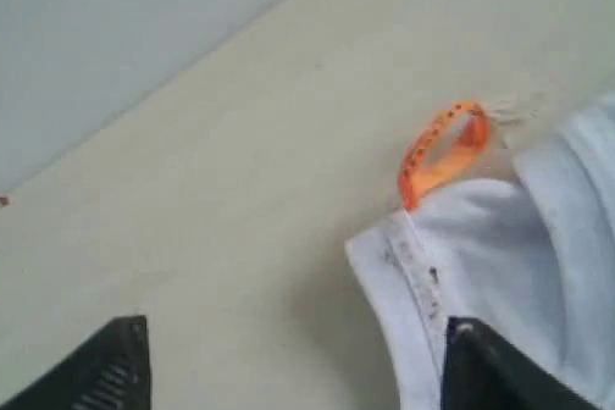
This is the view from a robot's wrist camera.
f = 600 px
To center on the orange tag, the arm must translate right.
Along where the gripper points, the separation between its tips and the orange tag is thirteen centimetres.
